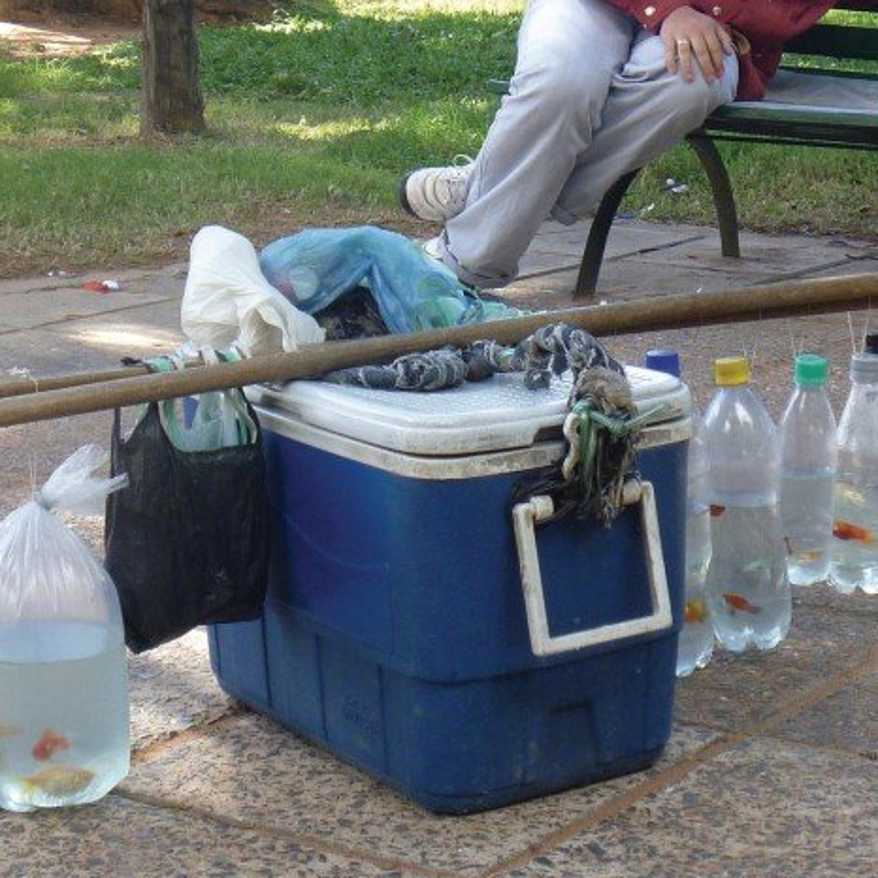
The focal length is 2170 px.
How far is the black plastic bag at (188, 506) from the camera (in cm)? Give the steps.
Opposite edges: (176, 398), (176, 638)
Physical size ≈ 28.2 cm
Size in the image = 638 - 398 = 240 px
Distance from the camera = focal length × physical size / size in the image = 2170 × 28.2 / 240 = 255.0 cm
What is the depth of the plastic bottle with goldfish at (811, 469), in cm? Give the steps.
Opposite edges: (811, 353), (803, 586)
Physical size ≈ 33.0 cm
Size in the image = √((811 - 803)² + (586 - 353)²) = 233 px
Distance from the camera = focal length × physical size / size in the image = 2170 × 33.0 / 233 = 307.3 cm
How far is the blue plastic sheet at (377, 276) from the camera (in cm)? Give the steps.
Opposite edges: (269, 283), (518, 312)
Physical size ≈ 34.1 cm
Size in the image = √((518 - 269)² + (312 - 283)²) = 251 px
Distance from the camera = focal length × physical size / size in the image = 2170 × 34.1 / 251 = 294.8 cm
